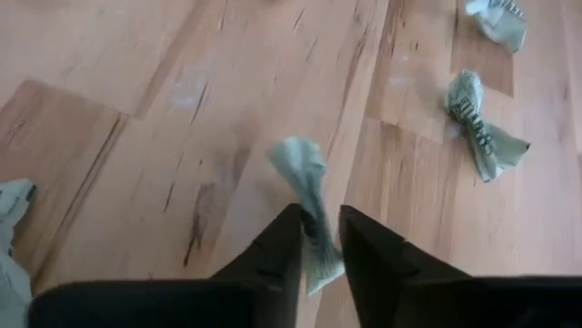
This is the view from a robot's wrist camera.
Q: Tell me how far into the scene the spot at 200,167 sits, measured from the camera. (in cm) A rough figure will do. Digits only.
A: 12
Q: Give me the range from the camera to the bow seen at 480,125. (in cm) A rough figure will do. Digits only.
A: 14
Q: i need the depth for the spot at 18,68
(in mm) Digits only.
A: 113
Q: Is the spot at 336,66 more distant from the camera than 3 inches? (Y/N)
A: Y
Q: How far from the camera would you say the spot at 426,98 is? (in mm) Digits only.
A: 157
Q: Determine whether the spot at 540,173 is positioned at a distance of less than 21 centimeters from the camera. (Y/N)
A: Y
